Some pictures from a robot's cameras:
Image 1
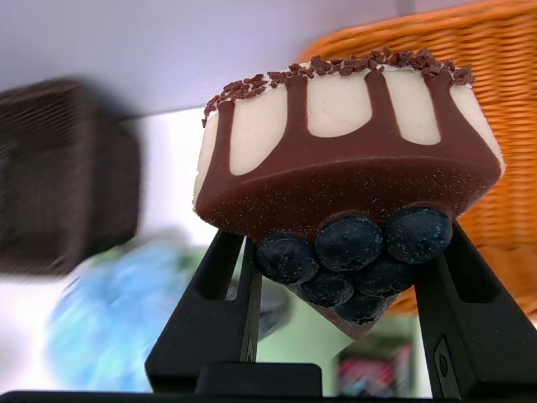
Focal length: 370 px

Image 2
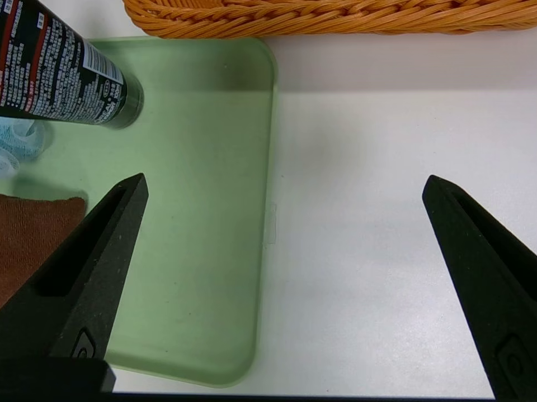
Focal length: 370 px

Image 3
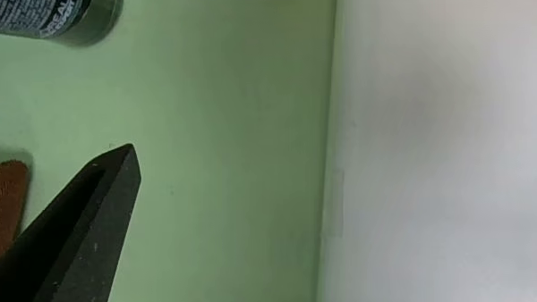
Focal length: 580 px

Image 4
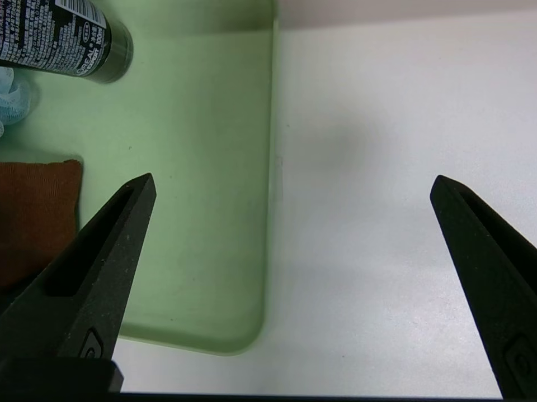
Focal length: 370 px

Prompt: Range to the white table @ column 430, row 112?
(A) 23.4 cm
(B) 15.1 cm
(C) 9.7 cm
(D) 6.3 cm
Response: A

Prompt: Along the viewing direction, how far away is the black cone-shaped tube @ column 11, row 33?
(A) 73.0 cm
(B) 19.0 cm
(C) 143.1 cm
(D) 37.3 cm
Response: B

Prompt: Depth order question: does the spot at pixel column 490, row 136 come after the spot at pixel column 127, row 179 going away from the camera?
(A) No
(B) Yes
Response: A

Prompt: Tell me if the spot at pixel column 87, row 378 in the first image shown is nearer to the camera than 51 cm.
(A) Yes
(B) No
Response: A

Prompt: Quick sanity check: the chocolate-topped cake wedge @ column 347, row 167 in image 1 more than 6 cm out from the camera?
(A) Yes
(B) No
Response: A

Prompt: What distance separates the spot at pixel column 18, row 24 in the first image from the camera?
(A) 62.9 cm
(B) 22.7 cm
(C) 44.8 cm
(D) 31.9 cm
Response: D

